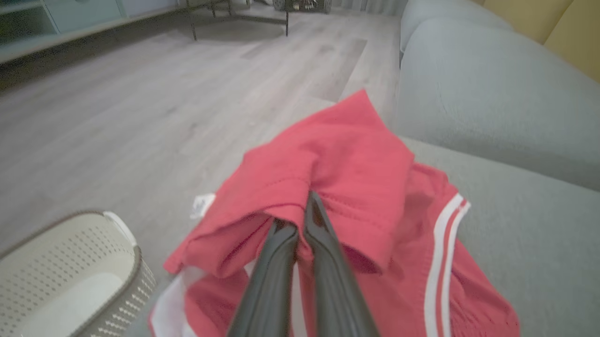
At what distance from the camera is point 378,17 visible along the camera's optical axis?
2710 mm

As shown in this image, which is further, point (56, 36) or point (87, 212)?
point (56, 36)

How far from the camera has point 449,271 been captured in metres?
0.143

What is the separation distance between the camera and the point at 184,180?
73.5cm

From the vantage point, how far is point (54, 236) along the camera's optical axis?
17.22 inches

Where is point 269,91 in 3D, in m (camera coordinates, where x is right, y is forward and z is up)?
(-0.157, 1.174, 0.449)

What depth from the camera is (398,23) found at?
2.570m

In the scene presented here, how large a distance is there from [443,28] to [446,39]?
0.622 ft

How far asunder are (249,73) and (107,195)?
968 mm

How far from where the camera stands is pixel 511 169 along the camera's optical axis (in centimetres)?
28.3

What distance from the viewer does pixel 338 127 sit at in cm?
15.3

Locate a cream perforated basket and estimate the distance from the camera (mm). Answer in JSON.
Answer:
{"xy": [70, 276], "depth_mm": 484}

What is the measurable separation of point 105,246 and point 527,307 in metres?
0.720

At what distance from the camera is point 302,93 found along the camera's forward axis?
1.183 meters

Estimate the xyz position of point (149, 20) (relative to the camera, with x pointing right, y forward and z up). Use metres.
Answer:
(-1.369, 1.997, 1.439)

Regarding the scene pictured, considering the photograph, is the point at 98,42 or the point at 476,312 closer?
the point at 476,312

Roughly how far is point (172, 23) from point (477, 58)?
233.9 centimetres

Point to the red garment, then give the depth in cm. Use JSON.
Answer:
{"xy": [356, 155], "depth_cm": 14.0}

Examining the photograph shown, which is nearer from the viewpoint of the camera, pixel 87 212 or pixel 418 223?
pixel 418 223
